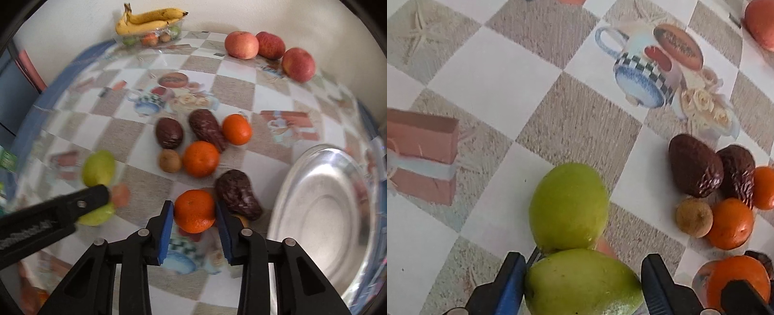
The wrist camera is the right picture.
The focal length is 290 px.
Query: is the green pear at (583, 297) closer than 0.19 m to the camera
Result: yes
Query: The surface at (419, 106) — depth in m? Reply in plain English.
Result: The distance from the camera to the surface at (419, 106) is 0.147 m.
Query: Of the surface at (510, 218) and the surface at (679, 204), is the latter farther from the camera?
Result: yes
